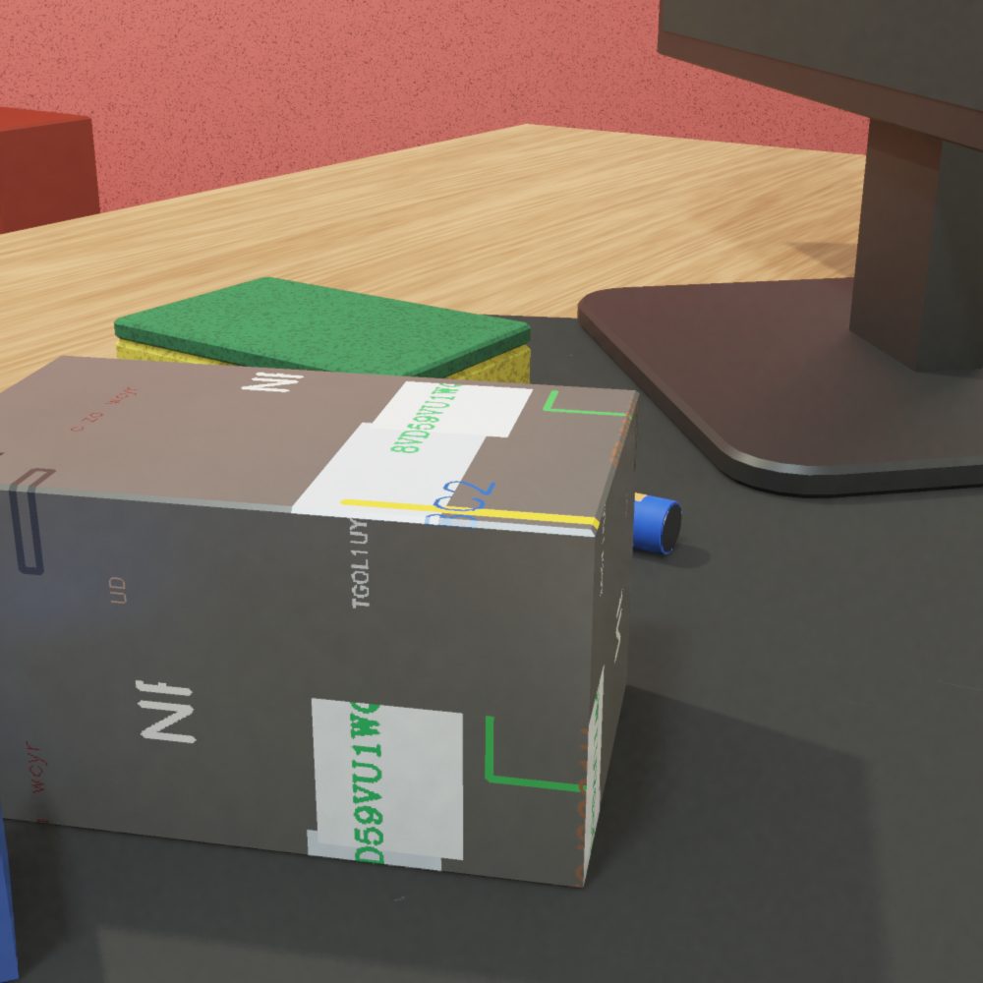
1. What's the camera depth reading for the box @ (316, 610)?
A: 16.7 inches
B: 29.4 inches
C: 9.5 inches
C
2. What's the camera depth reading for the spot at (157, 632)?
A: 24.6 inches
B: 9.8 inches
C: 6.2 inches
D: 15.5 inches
B
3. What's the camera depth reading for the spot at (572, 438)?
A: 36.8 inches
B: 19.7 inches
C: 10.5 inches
C
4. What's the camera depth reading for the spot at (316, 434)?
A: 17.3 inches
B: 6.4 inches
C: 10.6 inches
C
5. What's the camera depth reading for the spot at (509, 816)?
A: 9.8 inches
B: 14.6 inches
A
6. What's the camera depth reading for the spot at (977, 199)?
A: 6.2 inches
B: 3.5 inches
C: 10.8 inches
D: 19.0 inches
D
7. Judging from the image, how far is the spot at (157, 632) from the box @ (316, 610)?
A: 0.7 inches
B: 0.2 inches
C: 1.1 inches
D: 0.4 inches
C
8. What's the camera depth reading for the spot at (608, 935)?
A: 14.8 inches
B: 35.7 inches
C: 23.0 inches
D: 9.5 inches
D
